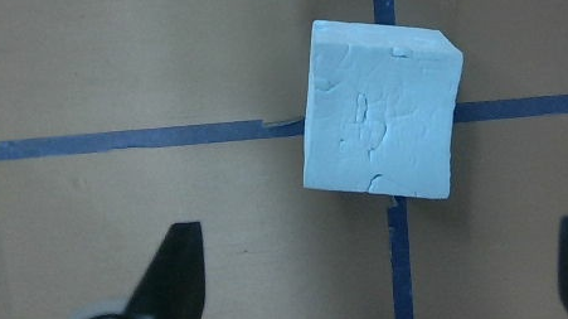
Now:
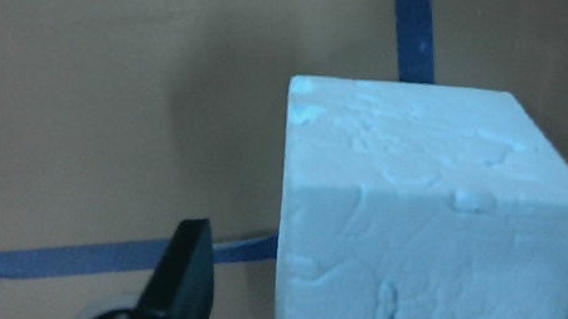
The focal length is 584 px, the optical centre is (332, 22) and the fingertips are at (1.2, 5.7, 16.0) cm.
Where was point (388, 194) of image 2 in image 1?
[361, 47]
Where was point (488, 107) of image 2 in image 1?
[421, 32]
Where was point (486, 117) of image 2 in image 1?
[419, 34]
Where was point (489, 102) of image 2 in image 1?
[423, 31]
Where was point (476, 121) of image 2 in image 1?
[413, 35]
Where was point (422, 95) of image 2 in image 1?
[387, 27]
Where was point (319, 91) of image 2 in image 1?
[330, 24]
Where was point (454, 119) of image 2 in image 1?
[401, 34]
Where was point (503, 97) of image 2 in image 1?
[433, 31]
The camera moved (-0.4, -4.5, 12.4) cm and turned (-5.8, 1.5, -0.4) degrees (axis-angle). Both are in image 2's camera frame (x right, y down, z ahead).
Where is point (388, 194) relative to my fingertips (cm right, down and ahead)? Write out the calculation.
Same point in image 1: (361, 47)
Lens distortion: small
Without the rotation = (361, 47) rotated by (5.8, -1.5, 0.4) degrees = (346, -12)
Shift in y = -12 - 194 = -206 px
Pixels from centre = -12 - 22 = -34 px
Depth = (focal length * move down - pixels from centre * move ahead) / shift = (584 * (-4.5) - (-34) * 12.4) / (-206) = (-2628 - (-421.6)) / (-206) = -2206.4 / (-206) = 10.7 cm
Right of the camera = (x - centre x) * depth / focal length = (388 - 332) * 10.7 / 584 = 1.0 cm
Down from the camera = (y - centre y) * depth / focal length = (194 - 22) * 10.7 / 584 = 3.2 cm
Offset = (right, down, depth) - fingertips = (1.0, 3.2, 10.7) - (1.2, 5.7, 16.0) = (-0.2, -2.5, -5.3) cm
Between the fingers? no
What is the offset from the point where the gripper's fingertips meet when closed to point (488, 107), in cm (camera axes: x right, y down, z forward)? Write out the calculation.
Same point in image 1: (421, 32)
Lens distortion: small
Without the rotation = (421, 32) rotated by (5.8, -1.5, 0.4) degrees = (406, -27)
Shift in y = -27 - 107 = -134 px
Pixels from centre = -27 - 22 = -49 px
Depth = (focal length * move down - pixels from centre * move ahead) / shift = (584 * (-4.5) - (-49) * 12.4) / (-134) = (-2628 - (-607.6)) / (-134) = -2020.4 / (-134) = 15.1 cm
Right of the camera = (x - centre x) * depth / focal length = (488 - 332) * 15.1 / 584 = 4.0 cm
Down from the camera = (y - centre y) * depth / focal length = (107 - 22) * 15.1 / 584 = 2.2 cm
Offset = (right, down, depth) - fingertips = (4.0, 2.2, 15.1) - (1.2, 5.7, 16.0) = (2.8, -3.5, -0.9) cm
Between the fingers? no
